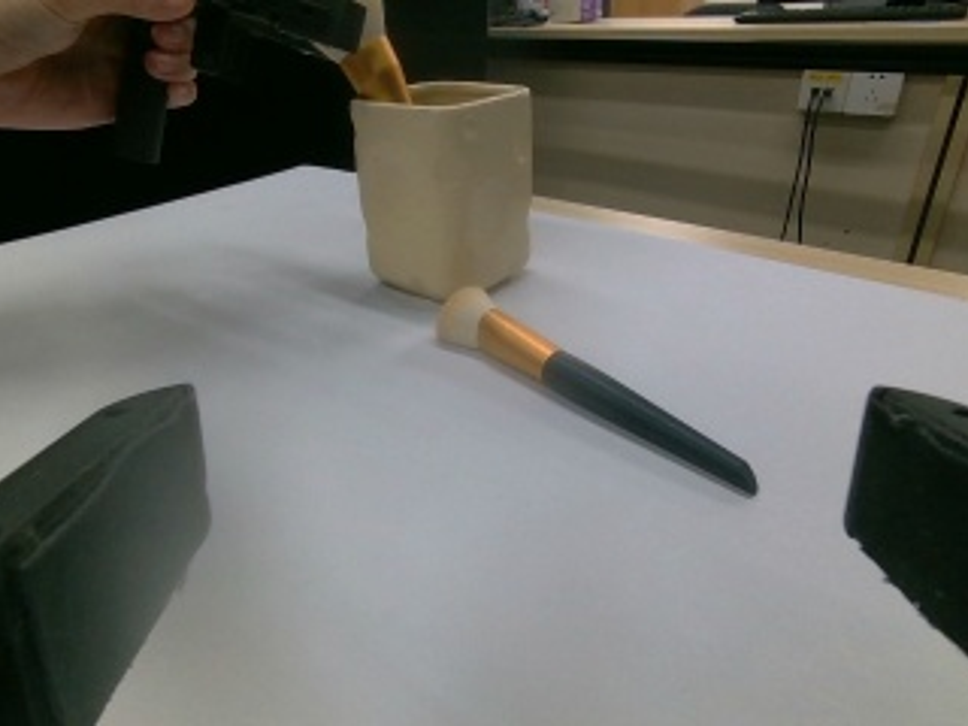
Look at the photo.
If you slide a sheet of paper down over the printed photo from its top edge, which of the gold-and-black makeup brush located at (476, 325) or the cup located at (440, 143) gets hidden first? the cup
To bring the handle located at (143, 92) to the middle of the view, should the image content be dragged right or left? right
If this photo were flipped upside down, would the gold-and-black makeup brush located at (476, 325) appear below the handle located at (143, 92)? no
A mislabeled point sits on the handle located at (143, 92) although it was supposed to mark the gold-and-black makeup brush located at (476, 325). Is the mistake an offset to the left or right? left
